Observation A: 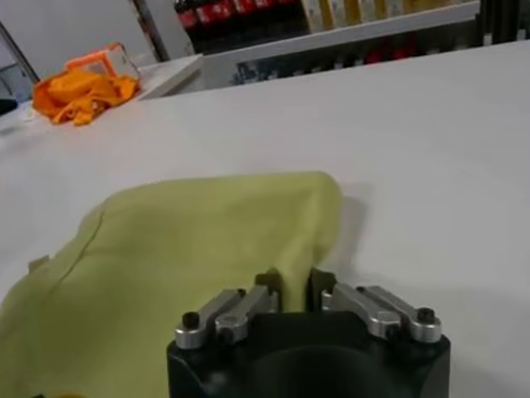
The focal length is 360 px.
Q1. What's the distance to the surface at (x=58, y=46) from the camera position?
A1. 87.2 inches.

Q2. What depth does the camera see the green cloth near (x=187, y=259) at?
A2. 10.6 inches.

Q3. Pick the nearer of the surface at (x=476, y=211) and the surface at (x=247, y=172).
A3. The surface at (x=476, y=211).

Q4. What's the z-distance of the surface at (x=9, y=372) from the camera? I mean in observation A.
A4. 9.2 inches.

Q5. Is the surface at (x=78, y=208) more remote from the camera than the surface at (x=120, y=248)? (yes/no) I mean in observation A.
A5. Yes.

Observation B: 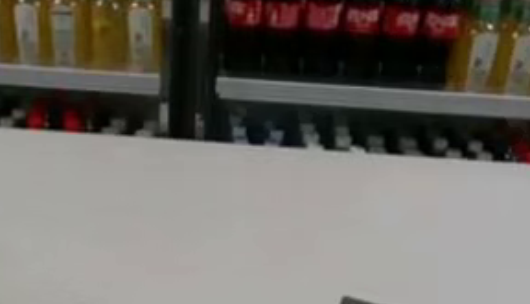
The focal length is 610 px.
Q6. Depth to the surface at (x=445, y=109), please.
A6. 45.3 inches.

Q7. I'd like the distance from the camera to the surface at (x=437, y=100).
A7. 44.8 inches.

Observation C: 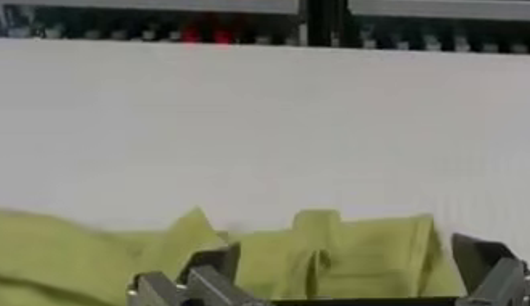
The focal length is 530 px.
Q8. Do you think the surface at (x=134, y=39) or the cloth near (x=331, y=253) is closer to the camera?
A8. The cloth near (x=331, y=253).

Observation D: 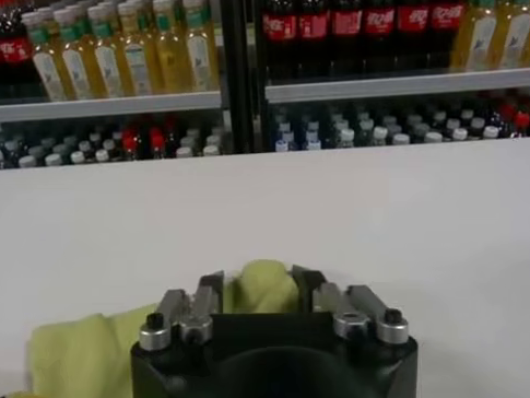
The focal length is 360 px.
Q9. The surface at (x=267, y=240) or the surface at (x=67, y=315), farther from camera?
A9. The surface at (x=267, y=240).

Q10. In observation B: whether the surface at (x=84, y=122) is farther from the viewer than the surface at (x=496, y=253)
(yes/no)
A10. Yes.

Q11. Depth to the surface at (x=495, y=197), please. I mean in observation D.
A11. 11.7 inches.

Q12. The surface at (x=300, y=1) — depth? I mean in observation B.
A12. 44.0 inches.

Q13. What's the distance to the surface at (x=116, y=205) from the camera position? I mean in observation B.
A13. 20.0 inches.

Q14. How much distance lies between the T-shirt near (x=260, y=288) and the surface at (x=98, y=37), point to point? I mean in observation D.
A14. 31.0 inches.

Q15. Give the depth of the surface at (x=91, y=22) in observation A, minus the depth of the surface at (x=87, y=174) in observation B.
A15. 57.7 inches.

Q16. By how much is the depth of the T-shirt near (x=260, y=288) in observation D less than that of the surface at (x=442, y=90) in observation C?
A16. 11.1 inches.

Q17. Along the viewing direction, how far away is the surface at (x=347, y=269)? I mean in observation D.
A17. 9.3 inches.

